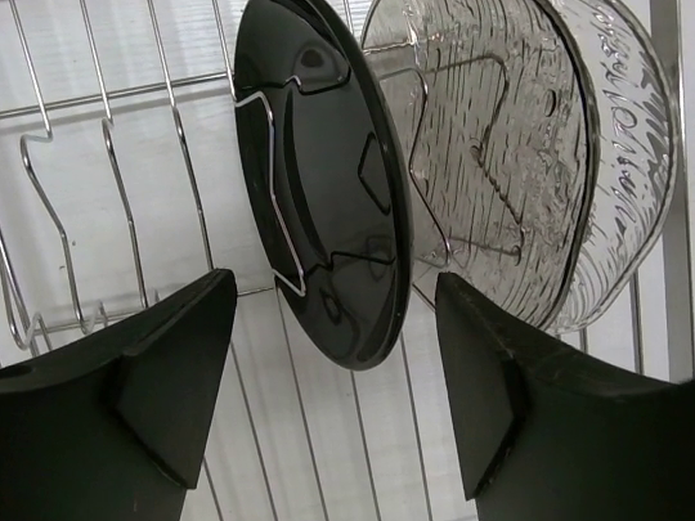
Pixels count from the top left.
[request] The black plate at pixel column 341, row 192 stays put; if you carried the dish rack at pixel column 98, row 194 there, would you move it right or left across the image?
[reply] Right
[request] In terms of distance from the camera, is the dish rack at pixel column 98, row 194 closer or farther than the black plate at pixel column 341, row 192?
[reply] Farther
